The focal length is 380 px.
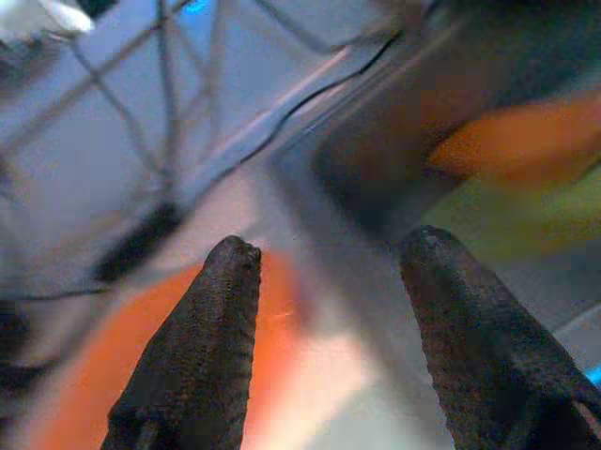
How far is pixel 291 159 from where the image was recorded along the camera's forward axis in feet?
1.415

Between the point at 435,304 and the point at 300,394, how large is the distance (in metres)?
0.127

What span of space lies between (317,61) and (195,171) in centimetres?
22.3

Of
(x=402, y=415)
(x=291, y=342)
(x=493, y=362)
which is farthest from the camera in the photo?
(x=291, y=342)

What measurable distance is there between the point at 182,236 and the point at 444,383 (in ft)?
1.315

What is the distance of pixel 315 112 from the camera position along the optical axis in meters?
0.489

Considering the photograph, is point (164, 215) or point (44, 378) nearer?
point (44, 378)

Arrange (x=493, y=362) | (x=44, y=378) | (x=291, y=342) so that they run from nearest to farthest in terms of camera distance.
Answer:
(x=493, y=362) < (x=291, y=342) < (x=44, y=378)

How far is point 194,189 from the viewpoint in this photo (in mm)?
520

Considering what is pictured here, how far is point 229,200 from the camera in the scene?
1.447 ft

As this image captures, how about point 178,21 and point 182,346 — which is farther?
point 178,21

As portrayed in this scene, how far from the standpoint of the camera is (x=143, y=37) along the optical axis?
434 millimetres

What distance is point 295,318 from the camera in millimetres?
225

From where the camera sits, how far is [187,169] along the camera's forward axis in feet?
1.703

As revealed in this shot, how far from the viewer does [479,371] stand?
6.4cm

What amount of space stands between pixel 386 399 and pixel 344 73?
45.5cm

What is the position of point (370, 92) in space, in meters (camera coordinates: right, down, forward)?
(0.077, -0.161, 0.455)

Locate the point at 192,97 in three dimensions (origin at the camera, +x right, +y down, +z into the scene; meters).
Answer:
(-0.146, -0.164, 0.484)

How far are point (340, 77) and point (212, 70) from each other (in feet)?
0.557

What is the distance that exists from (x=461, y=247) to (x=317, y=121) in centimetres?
40.5

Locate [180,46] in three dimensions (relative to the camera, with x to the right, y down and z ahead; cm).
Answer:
(-15.1, -21.6, 45.0)

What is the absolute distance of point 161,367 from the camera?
0.060 m

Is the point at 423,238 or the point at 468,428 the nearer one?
the point at 468,428
